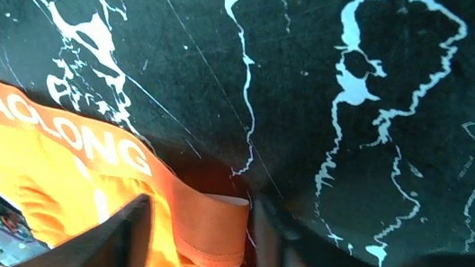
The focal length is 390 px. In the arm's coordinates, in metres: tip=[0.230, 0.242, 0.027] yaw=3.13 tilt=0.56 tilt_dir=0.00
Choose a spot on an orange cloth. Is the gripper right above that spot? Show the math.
Orange cloth: pixel (64, 163)
Spot straight below the gripper: (202, 202)
Gap right in the image ≈ -0.097 m
Gap up in the image ≈ -0.045 m, ignoring height (the point only appears above the landing spot because of the viewpoint)
Image right, in the arm's axes = (cos(yaw), sin(yaw)) = (cos(3.13), sin(3.13)) = (-1.000, 0.012)
Image up, in the arm's axes = (-sin(yaw), cos(yaw)) = (-0.012, -1.000)
Move = gap right × image right + gap up × image up = -0.097 × (-1.000, 0.012) + (-0.045) × (-0.012, -1.000) = (0.098, 0.044) m
Goal = tip + move = (0.230, 0.242) + (0.098, 0.044) = (0.328, 0.286) m
Length of the move = √(0.098² + 0.044²) = 0.107 m
Lined up (within 0.02 m)? 0.107 ≥ 0.02, so no
